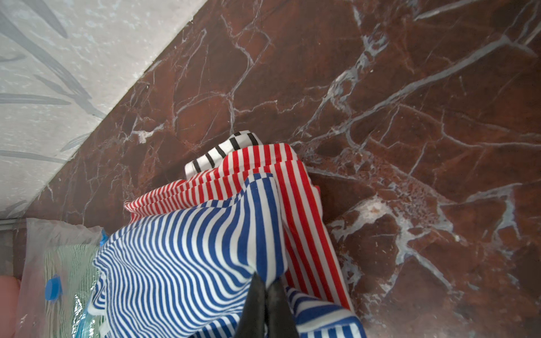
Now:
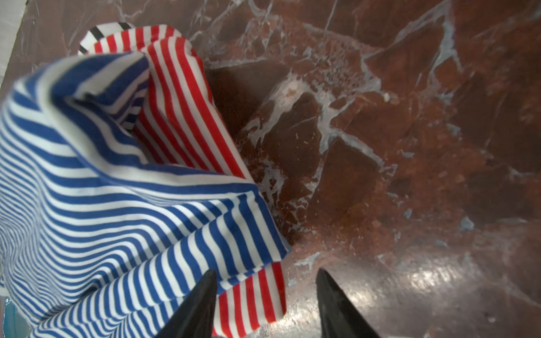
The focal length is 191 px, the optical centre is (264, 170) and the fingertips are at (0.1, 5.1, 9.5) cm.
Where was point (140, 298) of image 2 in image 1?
out of view
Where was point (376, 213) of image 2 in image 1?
[443, 326]
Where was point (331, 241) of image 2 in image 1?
[399, 337]
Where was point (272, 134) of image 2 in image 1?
[354, 236]
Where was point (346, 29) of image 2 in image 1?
[426, 180]
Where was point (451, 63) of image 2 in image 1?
[511, 230]
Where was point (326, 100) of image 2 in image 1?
[405, 225]
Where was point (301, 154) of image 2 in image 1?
[378, 259]
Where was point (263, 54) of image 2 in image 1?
[354, 175]
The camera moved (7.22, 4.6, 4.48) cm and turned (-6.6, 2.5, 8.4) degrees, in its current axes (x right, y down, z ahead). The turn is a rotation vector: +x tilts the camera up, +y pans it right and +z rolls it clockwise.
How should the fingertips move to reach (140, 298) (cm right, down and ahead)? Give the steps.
Same point in image 1: out of view, so can't triangulate
Estimated depth ≈ 11.4 cm
Right of the camera ≈ -7.4 cm
Down from the camera ≈ 7.2 cm
From the fingertips = (right, down, depth) − fingertips = (-7.4, 7.2, 11.4) − (0.1, 5.1, 9.5) = (-7.5, 2.1, 1.9) cm
Between the fingers? no
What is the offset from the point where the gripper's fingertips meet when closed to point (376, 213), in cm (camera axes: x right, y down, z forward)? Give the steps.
Same point in image 1: (443, 326)
Lens distortion: small
With the camera's turn undone = (443, 326) rotated by (6.6, -2.5, -8.4) degrees = (433, 264)
Shift in x = 433 − 376 = 57 px
Pixels from centre = 433 − 264 = 169 px
Depth = (focal length × move right − pixels from centre × move ahead) / shift = (191 × 7.22 − 169 × 4.48) / 57 = (1379.02 − 757.12) / 57 = 621.9 / 57 = 10.9 cm
Right of the camera ≈ 6.5 cm
Down from the camera ≈ 2.3 cm
From the fingertips = (right, down, depth) − fingertips = (6.5, 2.3, 10.9) − (0.1, 5.1, 9.5) = (6.4, -2.8, 1.4) cm
Between the fingers? no
